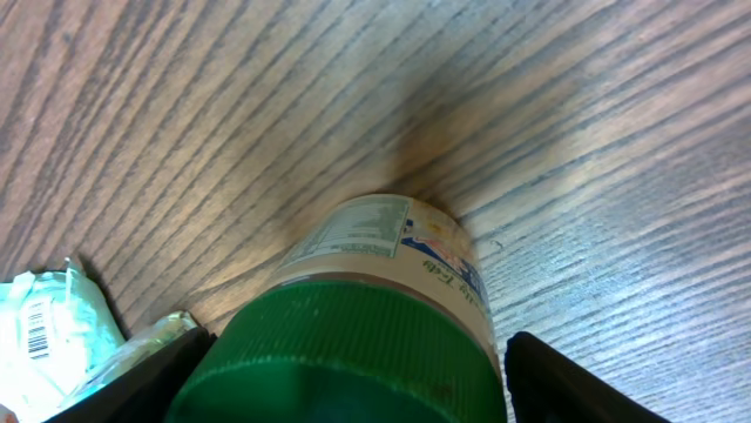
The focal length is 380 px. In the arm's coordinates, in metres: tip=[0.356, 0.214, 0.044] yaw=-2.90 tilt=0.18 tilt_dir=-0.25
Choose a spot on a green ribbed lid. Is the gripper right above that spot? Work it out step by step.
Green ribbed lid: at (337, 351)
Where the gripper would land: (394, 257)
Error right in the picture ≈ -0.002 m
Error up in the picture ≈ 0.023 m, after correcting for the viewing angle (in raw pixels, the point is below the landing spot)
Picture right, in the arm's axes = (cos(yaw), sin(yaw)) = (cos(-2.90), sin(-2.90)) = (-0.971, -0.239)
Picture up, in the arm's axes = (-sin(yaw), cos(yaw)) = (0.239, -0.971)
Move = error right · picture right + error up · picture up = -0.002 · (-0.971, -0.239) + 0.023 · (0.239, -0.971) = (0.007, -0.022) m
New position = tip + move = (0.356, 0.214) + (0.007, -0.022) = (0.363, 0.192) m
Length of the move = √(0.007² + (-0.022)²) = 0.023 m
Lined up (within 0.02 m)? 0.023 ≥ 0.02, so no
